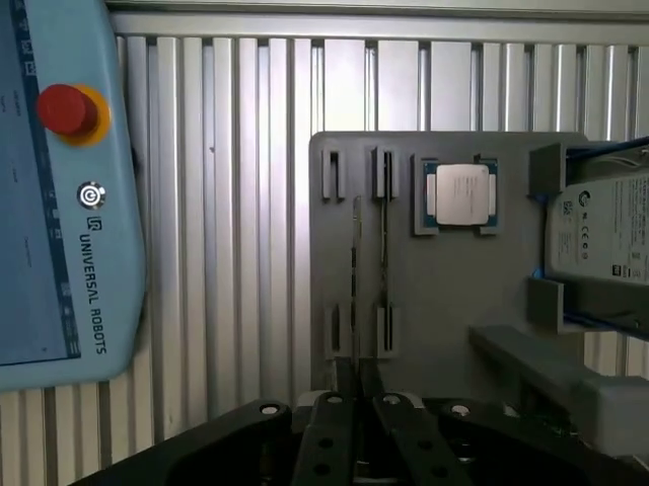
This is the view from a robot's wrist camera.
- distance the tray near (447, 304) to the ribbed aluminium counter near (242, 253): 156 millimetres
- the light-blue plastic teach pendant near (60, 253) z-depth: 256 millimetres
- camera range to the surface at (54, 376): 264 millimetres
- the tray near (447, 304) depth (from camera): 296 millimetres
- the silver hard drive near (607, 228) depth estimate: 232 millimetres
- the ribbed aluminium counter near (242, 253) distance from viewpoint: 295 millimetres
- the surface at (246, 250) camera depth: 295 millimetres
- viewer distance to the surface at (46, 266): 259 millimetres
